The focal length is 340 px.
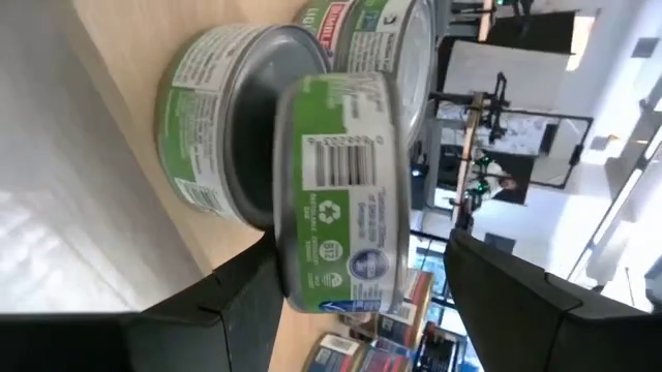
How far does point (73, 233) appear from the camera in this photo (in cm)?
14.9

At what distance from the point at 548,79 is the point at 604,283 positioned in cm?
208.3

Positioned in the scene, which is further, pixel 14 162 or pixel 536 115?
pixel 536 115

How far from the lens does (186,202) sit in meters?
0.137

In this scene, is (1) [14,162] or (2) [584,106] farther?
(2) [584,106]

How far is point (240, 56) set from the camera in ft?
0.355

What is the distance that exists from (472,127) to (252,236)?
3.348 meters

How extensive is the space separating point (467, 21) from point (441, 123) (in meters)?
0.946

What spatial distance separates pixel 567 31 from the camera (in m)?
2.765

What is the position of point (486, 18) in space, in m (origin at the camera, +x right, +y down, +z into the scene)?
(1.215, -1.367, 2.644)

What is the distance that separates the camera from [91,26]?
9.6 cm

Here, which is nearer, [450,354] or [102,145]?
[102,145]

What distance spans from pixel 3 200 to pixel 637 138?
3.875m

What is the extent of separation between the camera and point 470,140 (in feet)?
10.481

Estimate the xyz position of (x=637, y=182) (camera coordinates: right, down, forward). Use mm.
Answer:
(2627, -61, 2866)

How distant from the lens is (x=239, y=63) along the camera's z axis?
107 millimetres

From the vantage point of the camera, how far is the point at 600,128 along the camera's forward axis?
9.733ft

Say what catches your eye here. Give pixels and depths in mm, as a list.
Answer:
- green-labelled grey tin [336, 186]: 83 mm
